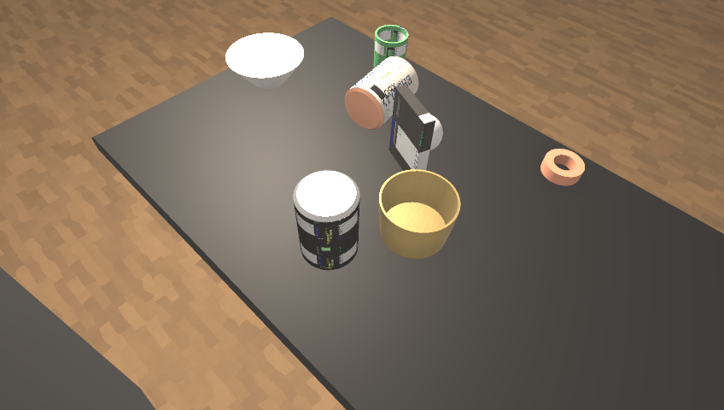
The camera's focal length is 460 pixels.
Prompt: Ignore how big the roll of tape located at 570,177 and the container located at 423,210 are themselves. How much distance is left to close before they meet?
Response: 0.178 m

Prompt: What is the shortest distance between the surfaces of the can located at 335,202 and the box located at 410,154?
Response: 0.120 m

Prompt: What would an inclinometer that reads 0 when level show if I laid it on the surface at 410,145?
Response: 90°

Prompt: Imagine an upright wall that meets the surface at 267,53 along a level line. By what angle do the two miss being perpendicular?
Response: 53°

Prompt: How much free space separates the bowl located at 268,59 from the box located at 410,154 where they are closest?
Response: 0.196 m

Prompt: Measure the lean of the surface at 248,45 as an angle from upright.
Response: 36°

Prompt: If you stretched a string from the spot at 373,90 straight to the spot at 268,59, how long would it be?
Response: 0.239 m

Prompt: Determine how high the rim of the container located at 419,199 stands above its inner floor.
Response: 0.058 m

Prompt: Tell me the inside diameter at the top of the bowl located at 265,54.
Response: 0.124 m

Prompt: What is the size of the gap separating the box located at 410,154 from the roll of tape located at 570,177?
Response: 0.181 m

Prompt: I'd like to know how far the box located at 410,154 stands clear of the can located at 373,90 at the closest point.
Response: 0.031 m

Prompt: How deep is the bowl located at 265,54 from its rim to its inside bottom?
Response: 0.051 m

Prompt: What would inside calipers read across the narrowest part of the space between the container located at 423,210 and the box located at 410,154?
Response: 0.028 m

